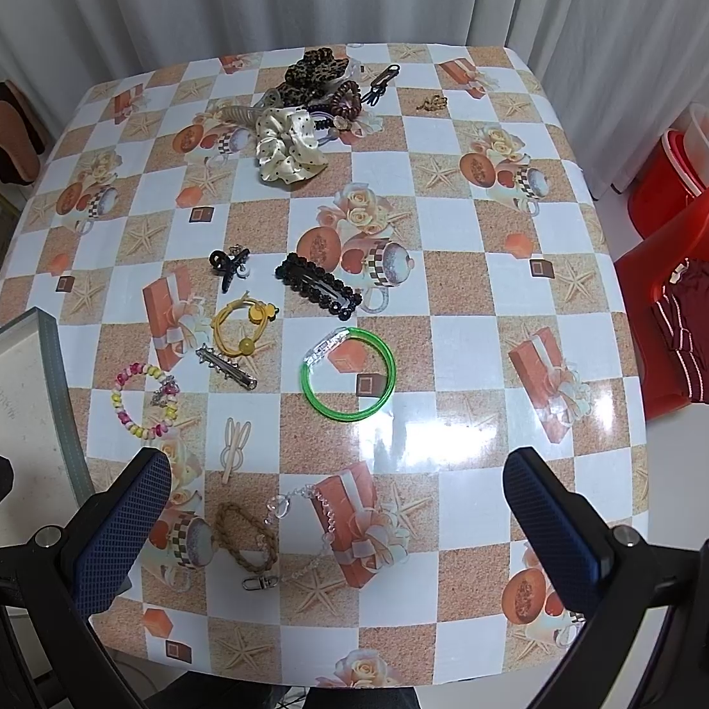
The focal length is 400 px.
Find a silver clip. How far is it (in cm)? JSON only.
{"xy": [255, 583], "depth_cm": 27.5}
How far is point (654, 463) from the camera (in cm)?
79.8
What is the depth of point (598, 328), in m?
0.322
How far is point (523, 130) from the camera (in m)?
0.408
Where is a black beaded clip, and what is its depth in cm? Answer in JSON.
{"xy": [298, 274], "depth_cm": 35.4}
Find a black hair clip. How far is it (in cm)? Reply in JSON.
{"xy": [379, 83], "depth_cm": 44.6}
